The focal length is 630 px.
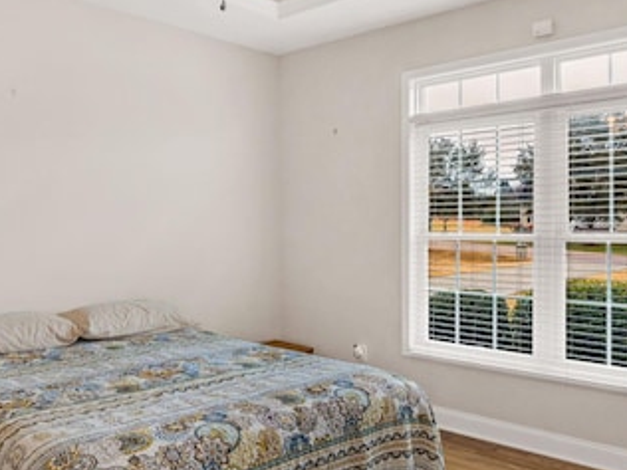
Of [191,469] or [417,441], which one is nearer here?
[191,469]

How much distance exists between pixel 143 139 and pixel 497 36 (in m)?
2.27

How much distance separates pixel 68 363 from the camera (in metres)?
2.86

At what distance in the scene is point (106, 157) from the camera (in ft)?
12.7

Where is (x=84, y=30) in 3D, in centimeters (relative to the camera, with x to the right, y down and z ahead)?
(-137, -122, 375)

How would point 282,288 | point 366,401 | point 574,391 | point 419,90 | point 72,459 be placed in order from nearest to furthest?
point 72,459
point 366,401
point 574,391
point 419,90
point 282,288

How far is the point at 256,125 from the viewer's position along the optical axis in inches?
189

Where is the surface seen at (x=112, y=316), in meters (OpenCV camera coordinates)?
(-1.12, 0.45, 3.46)

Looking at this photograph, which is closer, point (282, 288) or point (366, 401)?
point (366, 401)

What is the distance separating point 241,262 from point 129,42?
5.60 feet

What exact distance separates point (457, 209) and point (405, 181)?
0.39 metres

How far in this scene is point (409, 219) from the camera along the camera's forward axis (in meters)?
4.20

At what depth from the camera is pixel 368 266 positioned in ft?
14.5

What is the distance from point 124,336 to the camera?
3.46 m

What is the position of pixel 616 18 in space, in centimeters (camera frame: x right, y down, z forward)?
(157, -112, 329)

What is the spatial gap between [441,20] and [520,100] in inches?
30.1

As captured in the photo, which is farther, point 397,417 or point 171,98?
point 171,98

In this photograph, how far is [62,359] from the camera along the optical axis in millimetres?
2944

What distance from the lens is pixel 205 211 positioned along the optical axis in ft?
14.5

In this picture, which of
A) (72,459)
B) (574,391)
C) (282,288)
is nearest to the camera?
(72,459)

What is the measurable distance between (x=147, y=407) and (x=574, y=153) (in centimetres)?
262

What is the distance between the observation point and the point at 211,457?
1915mm

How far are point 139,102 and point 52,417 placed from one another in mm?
2474
